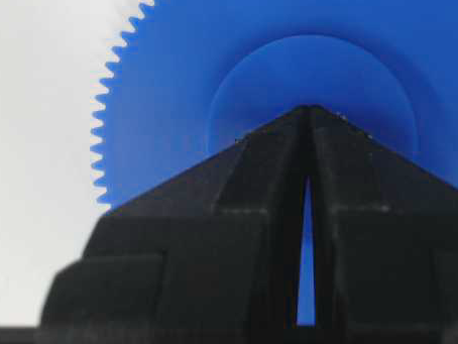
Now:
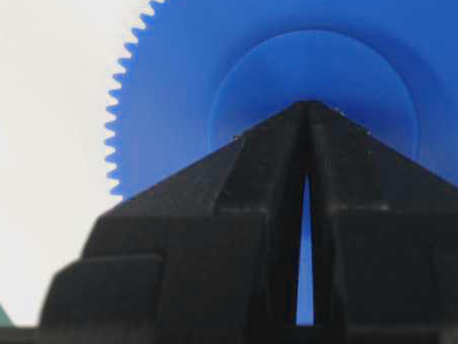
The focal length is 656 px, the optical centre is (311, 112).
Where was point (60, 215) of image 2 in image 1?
[18, 230]
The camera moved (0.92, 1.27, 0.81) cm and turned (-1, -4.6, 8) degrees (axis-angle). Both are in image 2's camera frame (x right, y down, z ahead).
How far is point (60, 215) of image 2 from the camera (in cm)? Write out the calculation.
Match in image 1: (18, 230)
Lens distortion: small
Corrected for the turn = (18, 230) rotated by (1, 4.6, -8) degrees = (97, 249)
Shift in x = 97 - 60 = 37 px
Pixels from centre = 97 - 311 = -214 px
Depth = (focal length * move right - pixels from centre * move ahead) / shift = (656 * 0.92 - (-214) * 0.81) / 37 = (603.52 - (-173.34)) / 37 = 776.86 / 37 = 21.0 cm
